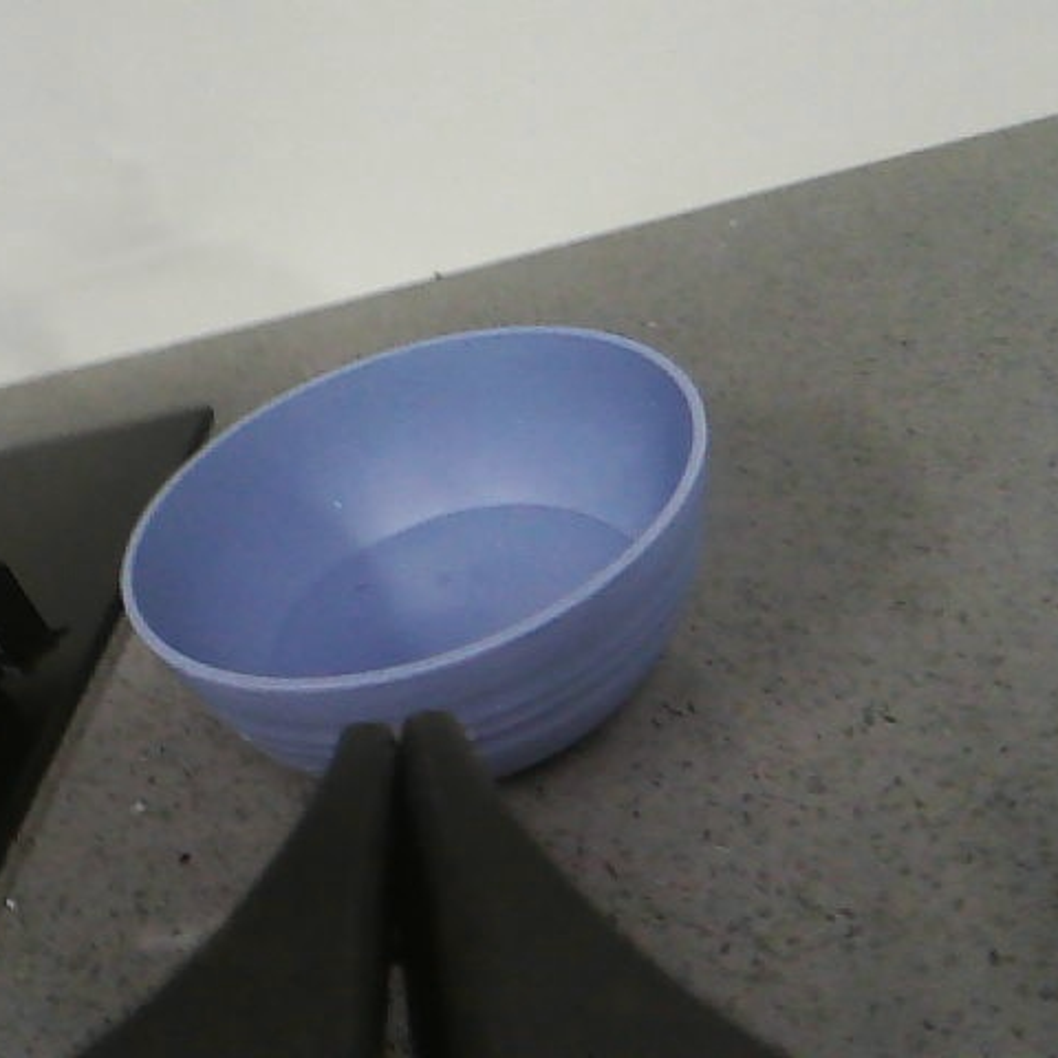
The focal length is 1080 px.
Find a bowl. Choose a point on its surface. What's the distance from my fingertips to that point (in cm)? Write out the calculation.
Where the fingertips would meet: pixel (409, 799), depth ≈ 11.7 cm
Bowl: pixel (450, 527), depth ≈ 34.3 cm
Ahead = object depth - fingertip depth = 34.3 - 11.7 = 22.6 cm
Right of the fingertips ≈ 1.4 cm
Down from the fingertips ≈ -2.5 cm
Straight-line distance = √(ahead² + right² + down²) = √(22.6² + 1.4² + (-2.5)²) = 22.8 cm
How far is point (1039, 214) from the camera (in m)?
0.428
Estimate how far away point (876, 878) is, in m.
0.225
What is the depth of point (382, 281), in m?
0.578
